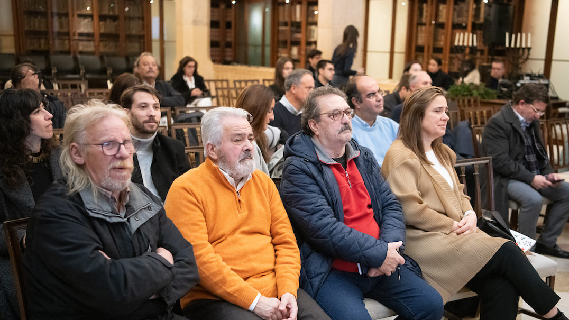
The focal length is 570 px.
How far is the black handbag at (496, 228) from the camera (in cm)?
304.3
